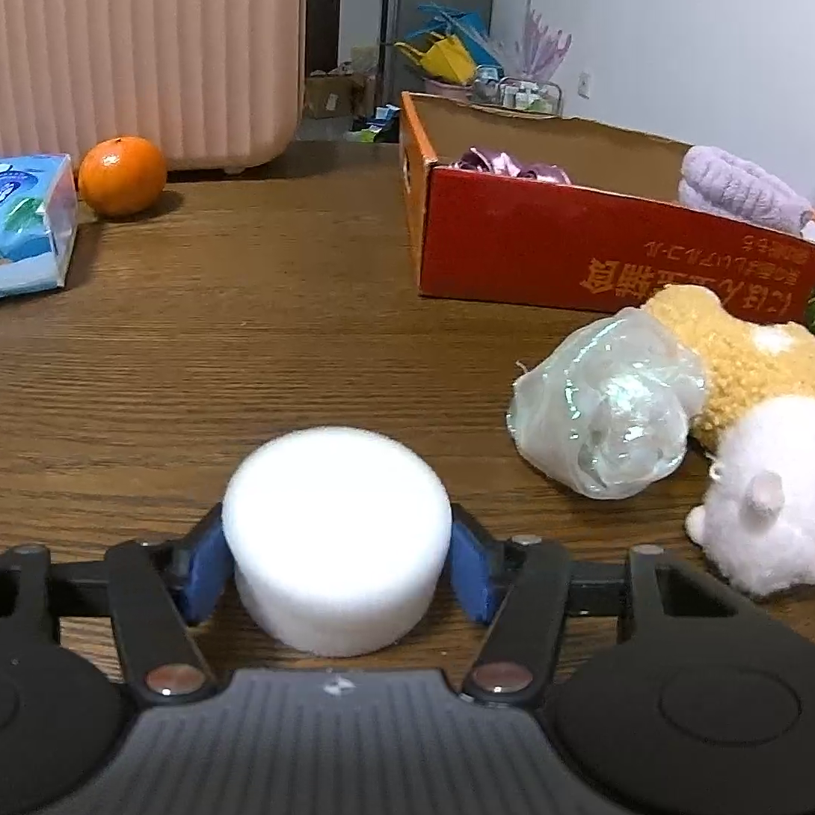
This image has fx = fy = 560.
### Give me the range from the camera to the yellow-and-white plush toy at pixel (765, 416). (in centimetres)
15.9

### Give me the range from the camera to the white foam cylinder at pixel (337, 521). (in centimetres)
12.7

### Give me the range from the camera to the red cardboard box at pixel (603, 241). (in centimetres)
25.7

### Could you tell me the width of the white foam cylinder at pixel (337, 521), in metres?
0.052

